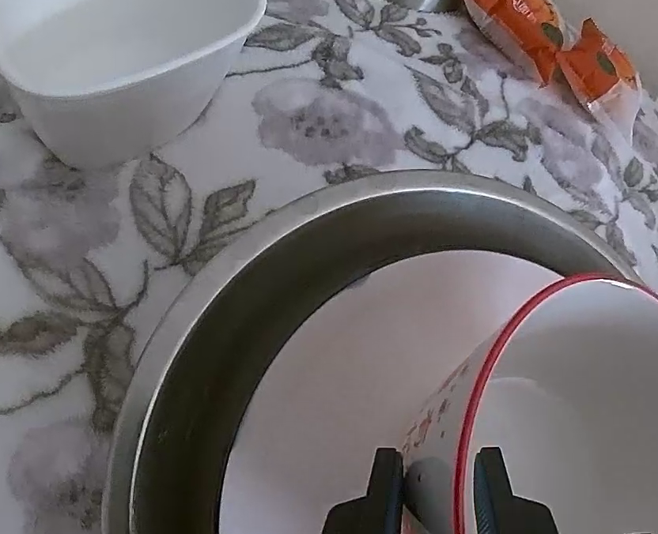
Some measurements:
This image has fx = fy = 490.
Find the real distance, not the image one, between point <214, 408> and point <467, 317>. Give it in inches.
Around 3.3 in.
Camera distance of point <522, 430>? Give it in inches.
Around 5.6 in.
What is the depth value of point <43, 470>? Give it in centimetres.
It's roughly 13.9 cm from the lens.
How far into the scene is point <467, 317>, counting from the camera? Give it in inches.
About 5.9 in from the camera.
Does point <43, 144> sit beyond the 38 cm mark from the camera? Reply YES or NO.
NO
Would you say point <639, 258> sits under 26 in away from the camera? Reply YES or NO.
YES
